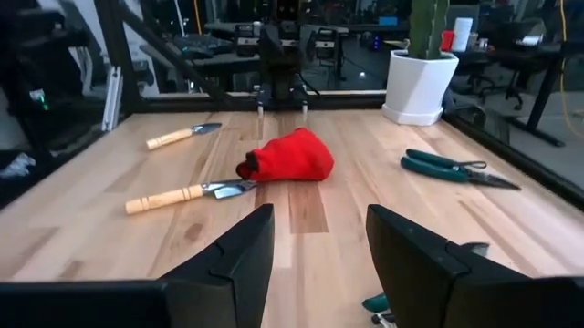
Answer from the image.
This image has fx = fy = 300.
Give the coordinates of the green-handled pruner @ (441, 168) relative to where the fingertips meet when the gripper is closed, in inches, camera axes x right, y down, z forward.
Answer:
[8.0, -0.5, 13.0]
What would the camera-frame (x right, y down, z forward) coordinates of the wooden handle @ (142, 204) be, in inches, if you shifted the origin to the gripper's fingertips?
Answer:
[-8.0, 1.3, 10.0]
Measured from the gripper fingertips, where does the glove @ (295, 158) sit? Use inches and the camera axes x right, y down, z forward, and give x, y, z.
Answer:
[-0.6, -1.0, 11.8]
